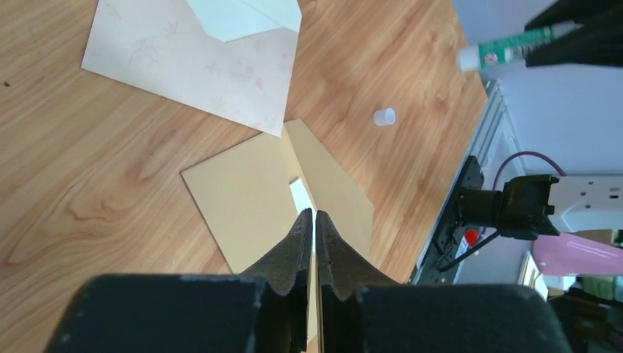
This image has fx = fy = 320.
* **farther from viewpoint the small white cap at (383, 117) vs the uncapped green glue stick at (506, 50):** The small white cap.
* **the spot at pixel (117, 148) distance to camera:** 0.222 meters.
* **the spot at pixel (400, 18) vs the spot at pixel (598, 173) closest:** The spot at pixel (400, 18).
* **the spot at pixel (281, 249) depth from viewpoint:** 0.096 meters.
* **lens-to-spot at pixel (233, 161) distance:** 0.280 meters.
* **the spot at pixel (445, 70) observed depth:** 0.529 meters.
